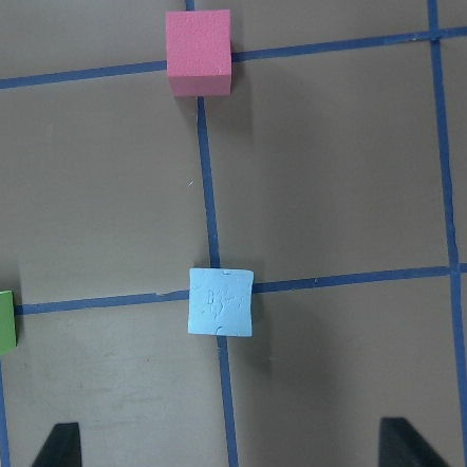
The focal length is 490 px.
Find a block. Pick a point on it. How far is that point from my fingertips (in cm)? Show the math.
Where the fingertips would meet: pixel (226, 431), depth ~ 16.0 cm
Block: pixel (197, 34), depth ~ 44.3 cm
Forward = object depth - fingertip depth = 44.3 - 16.0 = 28.3 cm
Right of the fingertips ~ -0.5 cm
Down from the fingertips ~ -25.8 cm
Straight-line distance = sqrt(forward**2 + right**2 + down**2) = sqrt(28.3**2 + (-0.5)**2 + (-25.8)**2) = 38.3 cm
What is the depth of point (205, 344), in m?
0.507
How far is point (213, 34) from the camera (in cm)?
44.3
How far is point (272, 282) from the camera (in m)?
0.504
